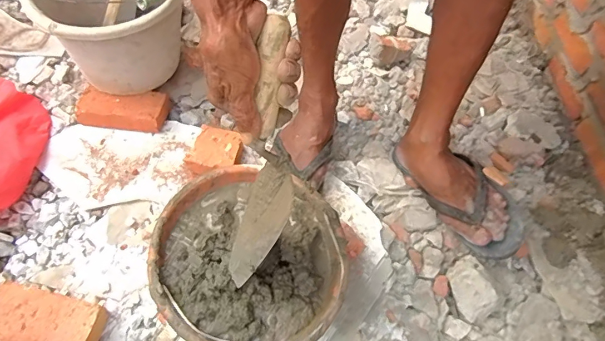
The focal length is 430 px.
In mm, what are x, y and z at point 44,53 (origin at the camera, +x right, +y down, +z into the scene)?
(-567, -256, 897)

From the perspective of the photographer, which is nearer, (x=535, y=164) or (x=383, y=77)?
(x=535, y=164)

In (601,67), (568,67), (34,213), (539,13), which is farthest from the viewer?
(539,13)

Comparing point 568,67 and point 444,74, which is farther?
point 568,67

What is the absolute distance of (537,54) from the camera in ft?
3.291

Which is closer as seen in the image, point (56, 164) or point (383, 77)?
point (56, 164)

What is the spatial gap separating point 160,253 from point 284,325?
17.5 cm

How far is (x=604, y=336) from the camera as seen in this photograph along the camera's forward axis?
0.700 meters

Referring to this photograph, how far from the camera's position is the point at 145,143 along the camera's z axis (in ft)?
2.608

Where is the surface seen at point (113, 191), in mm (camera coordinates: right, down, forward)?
(-334, 37, 739)

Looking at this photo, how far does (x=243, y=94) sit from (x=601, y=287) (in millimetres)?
691

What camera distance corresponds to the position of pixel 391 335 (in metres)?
0.671

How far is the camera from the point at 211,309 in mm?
508

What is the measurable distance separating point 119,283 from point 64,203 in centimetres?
18.6

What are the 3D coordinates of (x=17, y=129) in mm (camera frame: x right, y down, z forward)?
(-512, -73, 736)

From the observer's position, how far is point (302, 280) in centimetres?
53.5

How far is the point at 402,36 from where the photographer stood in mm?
1039

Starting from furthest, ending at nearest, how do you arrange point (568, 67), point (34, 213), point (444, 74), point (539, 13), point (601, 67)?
point (539, 13)
point (568, 67)
point (601, 67)
point (34, 213)
point (444, 74)

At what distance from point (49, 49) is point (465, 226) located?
0.904 meters

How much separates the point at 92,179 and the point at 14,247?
0.530 ft

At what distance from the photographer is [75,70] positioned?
2.870ft

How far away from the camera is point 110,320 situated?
637 millimetres

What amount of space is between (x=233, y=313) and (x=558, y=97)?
0.803m
